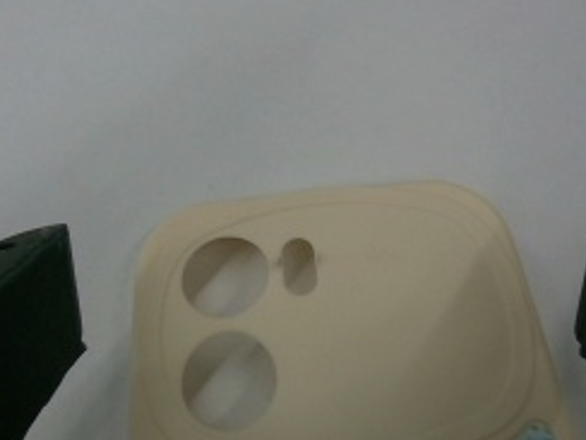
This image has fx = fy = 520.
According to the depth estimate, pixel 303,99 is 0.144 m from the camera.
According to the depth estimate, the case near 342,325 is 0.104 m from the camera.
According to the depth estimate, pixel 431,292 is 0.107 m from the camera.
